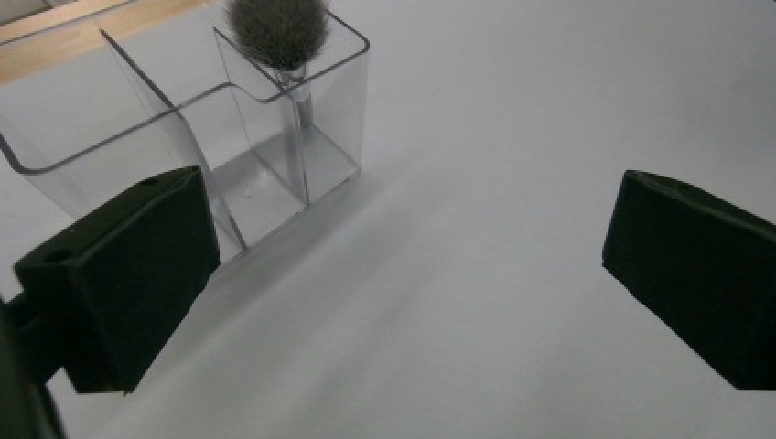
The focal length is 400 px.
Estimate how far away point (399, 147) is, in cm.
25.4
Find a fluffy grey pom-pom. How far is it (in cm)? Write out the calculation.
Pixel: (279, 26)
Edges: (237, 35), (326, 35)
Span in the image = 326 - 237 = 89 px
True span ~ 2.4 cm
Distance = focal length * true span / span in the image = 400 * 2.4 / 89 = 10.8 cm
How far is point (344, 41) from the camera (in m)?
0.177
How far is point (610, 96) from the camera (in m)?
0.295
